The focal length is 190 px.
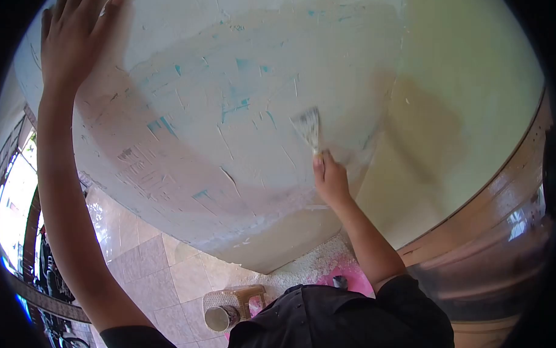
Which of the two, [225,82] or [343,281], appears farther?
[343,281]

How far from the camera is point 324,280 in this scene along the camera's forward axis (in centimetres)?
126.5

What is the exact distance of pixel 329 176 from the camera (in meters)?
0.381

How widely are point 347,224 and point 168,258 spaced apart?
74.98 inches

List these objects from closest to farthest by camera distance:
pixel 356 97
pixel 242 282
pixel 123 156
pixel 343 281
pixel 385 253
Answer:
pixel 123 156, pixel 385 253, pixel 356 97, pixel 343 281, pixel 242 282

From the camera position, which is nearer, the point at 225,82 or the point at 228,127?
the point at 225,82

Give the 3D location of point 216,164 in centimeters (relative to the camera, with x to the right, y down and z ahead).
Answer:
(-10.8, -1.7, 31.4)

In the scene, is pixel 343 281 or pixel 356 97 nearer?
pixel 356 97

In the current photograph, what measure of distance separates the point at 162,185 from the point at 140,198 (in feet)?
0.186

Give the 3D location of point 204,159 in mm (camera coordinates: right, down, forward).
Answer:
(-121, -23, 289)

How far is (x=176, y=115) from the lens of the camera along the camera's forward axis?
21.0 centimetres

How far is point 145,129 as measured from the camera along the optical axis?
196 millimetres

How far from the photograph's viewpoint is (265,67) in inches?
8.93

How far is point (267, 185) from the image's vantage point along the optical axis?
0.431 m

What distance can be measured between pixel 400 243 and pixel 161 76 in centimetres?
98.7

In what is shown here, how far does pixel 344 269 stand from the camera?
130.6 centimetres

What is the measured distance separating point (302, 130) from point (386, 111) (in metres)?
0.323

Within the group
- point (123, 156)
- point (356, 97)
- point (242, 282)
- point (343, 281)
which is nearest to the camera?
point (123, 156)

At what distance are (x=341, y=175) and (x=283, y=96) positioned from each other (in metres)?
0.212

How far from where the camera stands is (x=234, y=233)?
0.532 m

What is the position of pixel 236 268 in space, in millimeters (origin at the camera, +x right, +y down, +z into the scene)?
(-364, 833, 1453)

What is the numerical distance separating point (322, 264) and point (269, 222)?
1.012 metres

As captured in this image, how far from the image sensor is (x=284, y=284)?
50.66 inches
